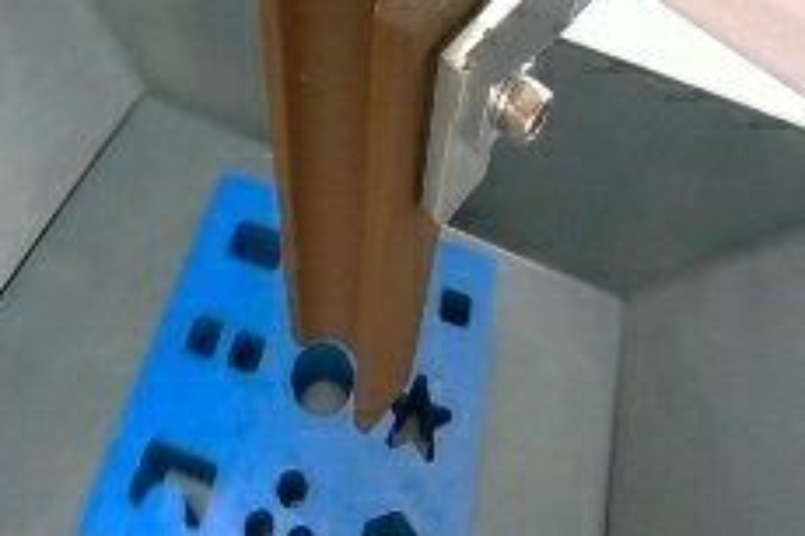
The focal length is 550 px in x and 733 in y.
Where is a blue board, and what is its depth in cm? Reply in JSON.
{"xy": [236, 481], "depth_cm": 34.2}
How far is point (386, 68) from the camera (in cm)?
10.7
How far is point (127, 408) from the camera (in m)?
0.363
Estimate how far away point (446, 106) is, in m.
0.111
